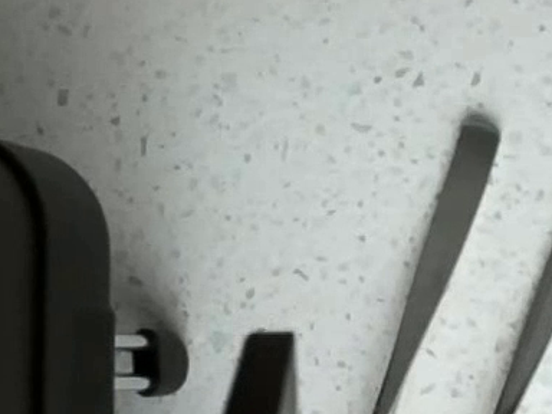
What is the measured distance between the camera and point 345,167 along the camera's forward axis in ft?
1.04

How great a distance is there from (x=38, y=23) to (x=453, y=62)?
0.14 meters

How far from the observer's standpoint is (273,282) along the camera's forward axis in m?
0.32

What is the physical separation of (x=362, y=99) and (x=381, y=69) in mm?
11

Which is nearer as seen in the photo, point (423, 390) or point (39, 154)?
point (39, 154)

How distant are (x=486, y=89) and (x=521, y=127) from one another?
15mm

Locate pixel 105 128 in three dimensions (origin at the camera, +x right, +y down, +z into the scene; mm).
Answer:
(-54, -25, 346)

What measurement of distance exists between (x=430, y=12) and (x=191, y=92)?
0.259 feet

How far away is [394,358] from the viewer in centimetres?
30.0

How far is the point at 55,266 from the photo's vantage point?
251mm

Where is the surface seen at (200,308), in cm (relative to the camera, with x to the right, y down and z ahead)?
(-2.3, 3.1, 32.7)

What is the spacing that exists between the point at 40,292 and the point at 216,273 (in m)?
0.09

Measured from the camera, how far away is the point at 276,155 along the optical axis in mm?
325

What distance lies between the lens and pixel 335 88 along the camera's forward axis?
0.32 metres

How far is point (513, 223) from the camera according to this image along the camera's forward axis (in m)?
0.30

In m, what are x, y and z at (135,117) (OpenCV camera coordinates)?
(-0.044, -0.028, 0.343)

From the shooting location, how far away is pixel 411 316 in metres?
0.30

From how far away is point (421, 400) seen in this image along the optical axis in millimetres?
301

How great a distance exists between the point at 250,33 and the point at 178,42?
0.079ft
